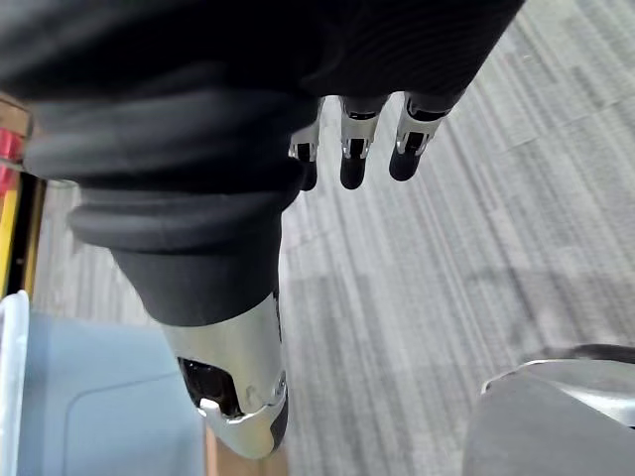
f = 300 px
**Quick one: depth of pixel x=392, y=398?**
It's roughly 0.604 meters from the lens.

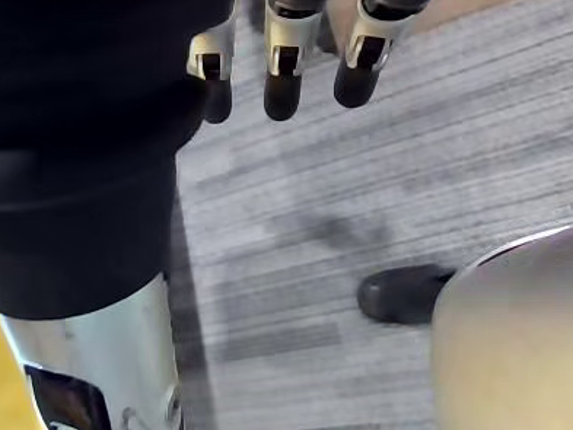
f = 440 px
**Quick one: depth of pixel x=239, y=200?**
It's roughly 0.683 meters from the lens.

